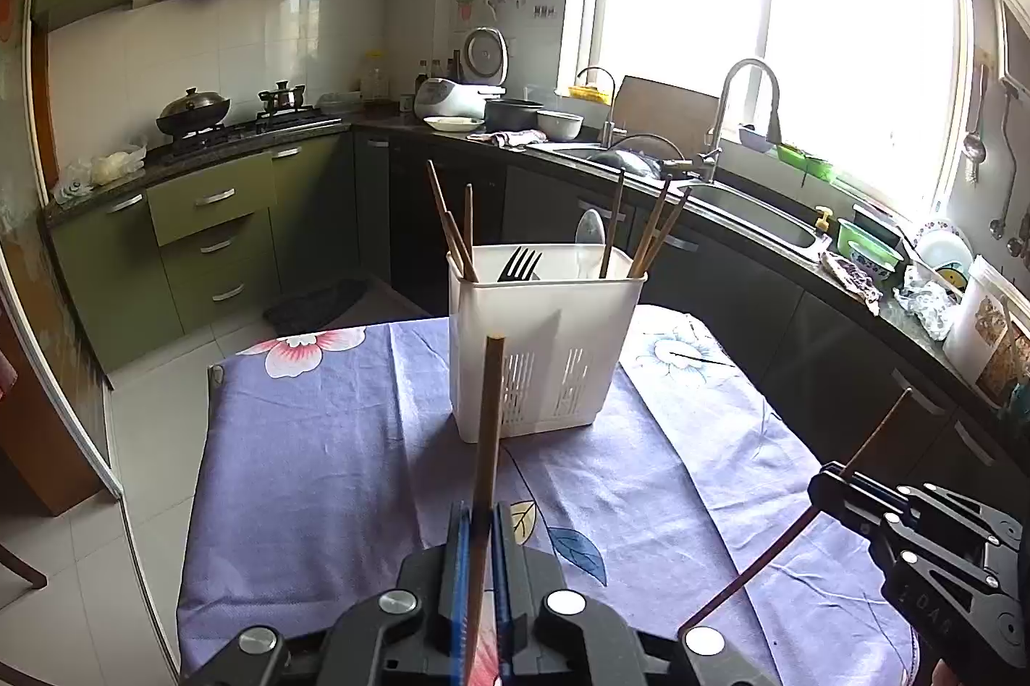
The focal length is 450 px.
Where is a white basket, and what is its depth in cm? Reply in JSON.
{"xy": [563, 323], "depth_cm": 31.8}
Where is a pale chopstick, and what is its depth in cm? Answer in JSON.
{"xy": [487, 454], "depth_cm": 13.3}
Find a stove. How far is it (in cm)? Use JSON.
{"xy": [306, 118], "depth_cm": 154.8}
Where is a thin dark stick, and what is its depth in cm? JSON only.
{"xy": [808, 516], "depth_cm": 17.0}
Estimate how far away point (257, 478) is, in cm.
34.7
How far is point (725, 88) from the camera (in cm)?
84.7
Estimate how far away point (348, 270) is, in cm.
196.1
